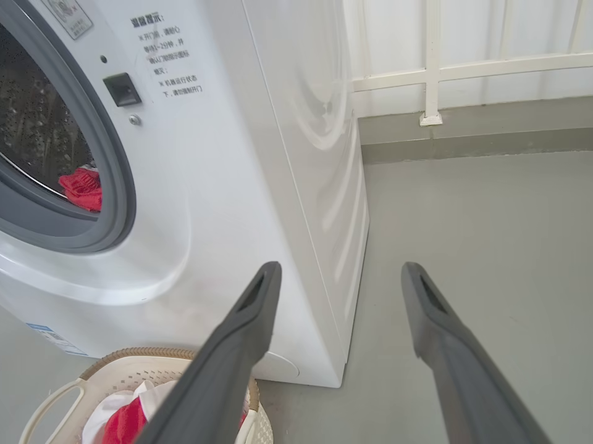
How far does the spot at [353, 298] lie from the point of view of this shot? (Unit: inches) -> 23.1
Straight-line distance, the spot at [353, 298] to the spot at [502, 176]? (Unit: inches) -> 26.6
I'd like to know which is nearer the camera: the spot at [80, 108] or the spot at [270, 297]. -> spot at [270, 297]
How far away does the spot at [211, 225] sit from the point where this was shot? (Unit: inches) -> 11.8
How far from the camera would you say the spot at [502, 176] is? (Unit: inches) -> 34.9
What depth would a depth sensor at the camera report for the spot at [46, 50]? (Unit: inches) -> 10.1
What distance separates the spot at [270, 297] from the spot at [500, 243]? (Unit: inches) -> 29.8
